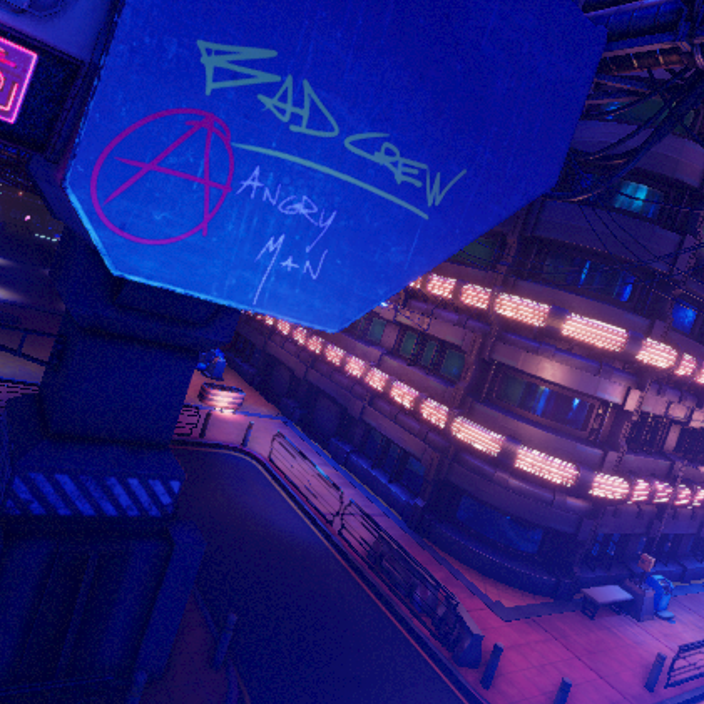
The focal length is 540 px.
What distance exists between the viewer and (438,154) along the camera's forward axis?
757 cm

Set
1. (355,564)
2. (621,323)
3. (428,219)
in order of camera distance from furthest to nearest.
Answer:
1. (621,323)
2. (355,564)
3. (428,219)

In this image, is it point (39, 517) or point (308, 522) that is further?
point (308, 522)

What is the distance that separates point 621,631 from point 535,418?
7.24m

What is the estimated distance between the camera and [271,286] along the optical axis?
21.9 ft

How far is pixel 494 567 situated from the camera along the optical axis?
19928 mm

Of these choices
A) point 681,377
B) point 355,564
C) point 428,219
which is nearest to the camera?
point 428,219

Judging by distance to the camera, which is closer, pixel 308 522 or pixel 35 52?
pixel 35 52

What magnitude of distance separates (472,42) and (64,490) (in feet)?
31.3

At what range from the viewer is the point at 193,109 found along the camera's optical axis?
5.41m

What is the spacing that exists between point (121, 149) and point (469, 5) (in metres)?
5.26

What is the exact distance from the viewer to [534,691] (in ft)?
48.8

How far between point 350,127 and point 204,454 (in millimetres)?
17170

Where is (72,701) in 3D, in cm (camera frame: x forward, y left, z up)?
(927, 462, -563)

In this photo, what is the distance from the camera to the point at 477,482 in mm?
20054

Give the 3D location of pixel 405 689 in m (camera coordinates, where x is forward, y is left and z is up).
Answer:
(13.34, -1.10, -7.43)

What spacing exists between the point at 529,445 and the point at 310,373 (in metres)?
12.3

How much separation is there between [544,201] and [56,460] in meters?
17.4

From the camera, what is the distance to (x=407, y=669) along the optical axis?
14.0 metres

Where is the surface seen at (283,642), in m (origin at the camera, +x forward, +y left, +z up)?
(13.13, 1.64, -6.49)

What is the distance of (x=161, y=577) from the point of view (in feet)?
32.7

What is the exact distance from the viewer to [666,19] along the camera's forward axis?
979 cm
